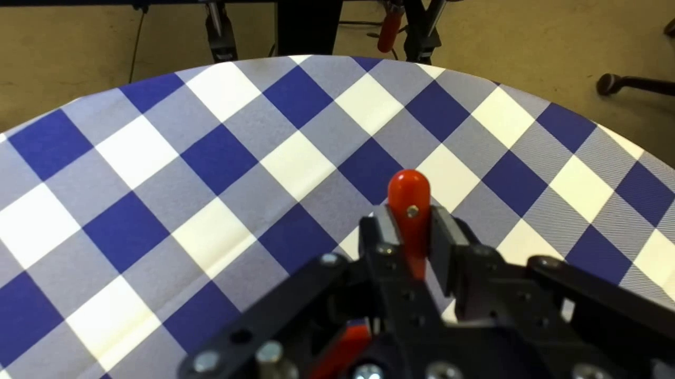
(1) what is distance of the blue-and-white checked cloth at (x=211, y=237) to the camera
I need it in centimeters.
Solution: 27 centimeters
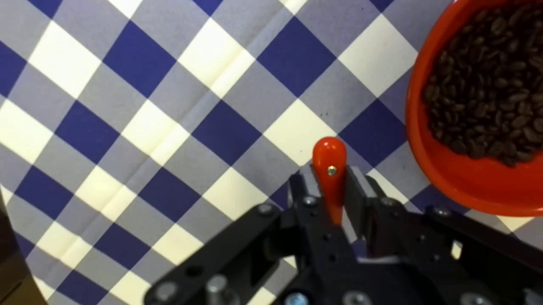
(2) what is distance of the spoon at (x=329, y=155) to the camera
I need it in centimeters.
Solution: 15 centimeters
